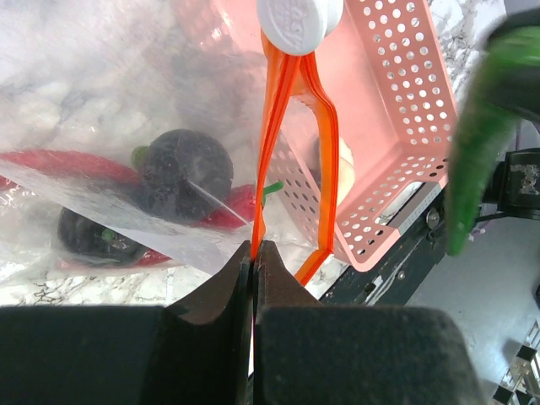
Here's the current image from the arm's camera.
Estimate how far the basket seen at column 405, row 101 lies from the spot at pixel column 2, row 229 in the physical scene. Answer in a sentence. The distance is about 0.404 metres.
Compute the depth of the spot at pixel column 460, row 266 in camera coordinates. Tell me briefly. Depth: 0.542 metres.
Between the spot at pixel column 2, row 229 and the basket seen at column 405, row 101, which is nearer the lens? Tell me briefly. The spot at pixel column 2, row 229.
At what distance from the camera does the spot at pixel column 247, row 124 appear? Tell me briefly. Roughly 0.316 metres from the viewpoint.
depth from camera for the spot at pixel column 146, row 69
Tell me briefly. Roughly 0.267 metres from the viewpoint.
Any idea how far the spot at pixel column 146, row 69 is from the spot at pixel column 247, row 124? Tell me briefly. Best guess: 0.098 metres.
What is the depth value of the spot at pixel column 30, row 113? Answer in a sentence. The spot at pixel column 30, row 113 sits about 0.231 metres away.
How far off is the spot at pixel column 460, row 266 from the spot at pixel column 345, row 155? Tell me briefly. Around 0.333 metres.
